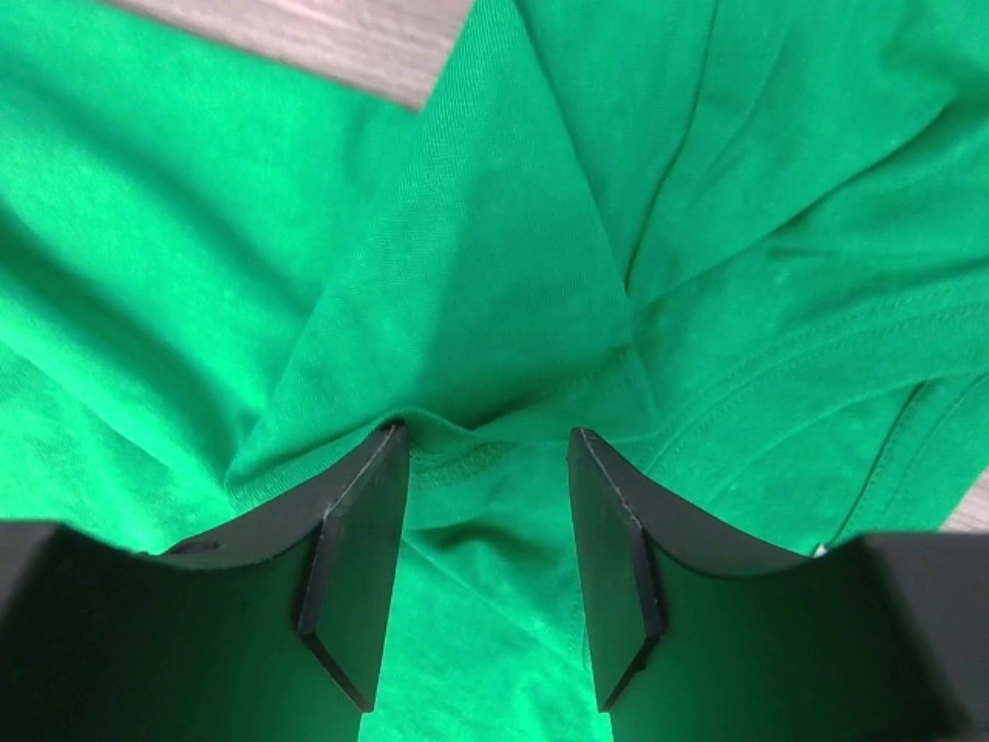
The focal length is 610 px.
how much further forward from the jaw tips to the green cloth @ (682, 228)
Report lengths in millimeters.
45 mm

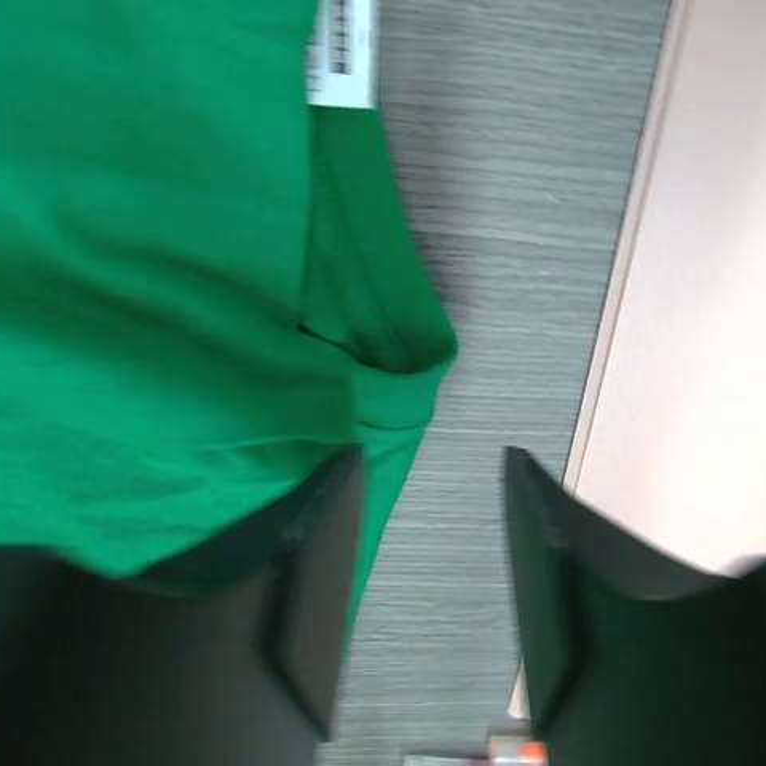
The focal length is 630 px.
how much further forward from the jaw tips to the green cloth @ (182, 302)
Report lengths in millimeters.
35 mm

